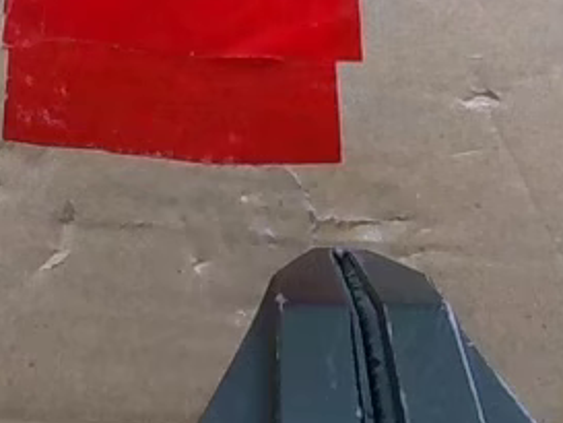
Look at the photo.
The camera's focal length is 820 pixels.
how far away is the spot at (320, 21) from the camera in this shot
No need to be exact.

Estimated at 12 cm.

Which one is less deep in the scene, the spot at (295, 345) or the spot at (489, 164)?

I'd say the spot at (295, 345).

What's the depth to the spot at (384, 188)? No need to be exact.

Estimated at 11 cm.

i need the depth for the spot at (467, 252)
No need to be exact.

Estimated at 11 cm.

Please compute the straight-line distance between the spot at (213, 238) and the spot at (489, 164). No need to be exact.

4 cm or so.

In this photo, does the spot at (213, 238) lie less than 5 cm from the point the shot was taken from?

No

